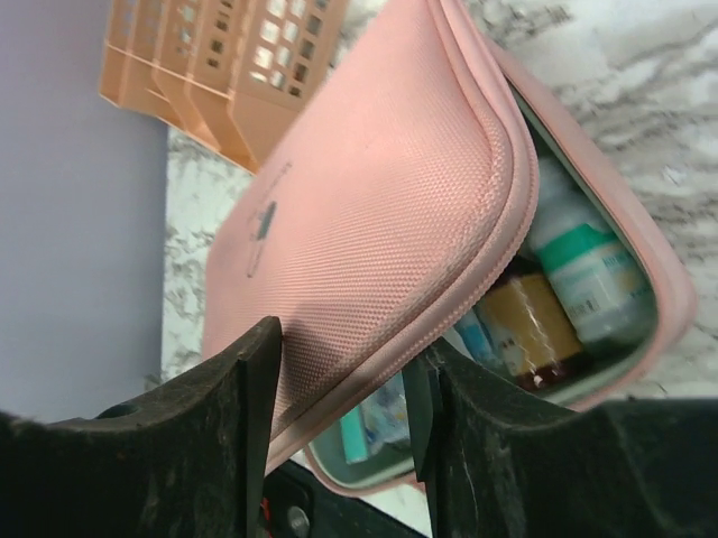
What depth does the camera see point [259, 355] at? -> about 114 mm
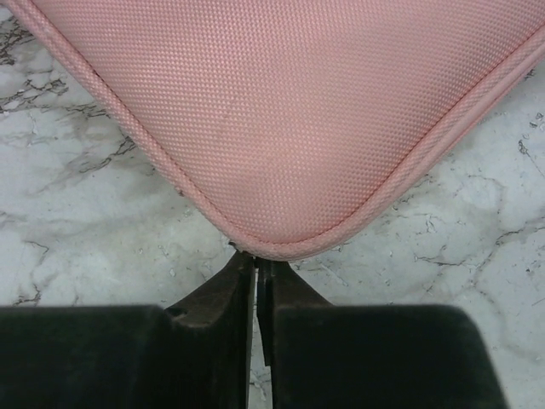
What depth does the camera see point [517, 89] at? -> about 209 mm
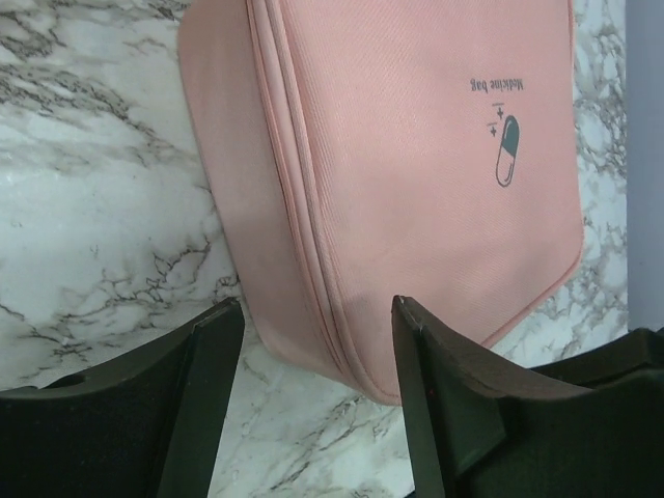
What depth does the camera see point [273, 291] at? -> about 200 mm
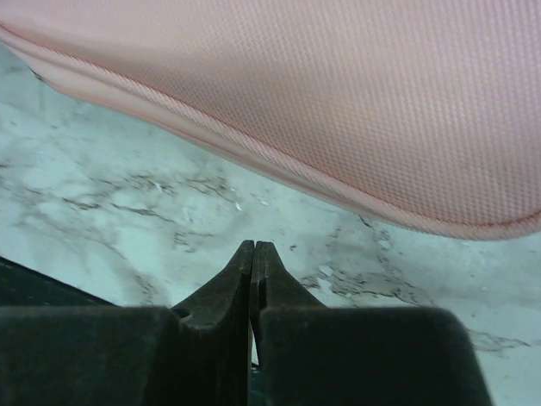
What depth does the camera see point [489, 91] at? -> about 88 mm
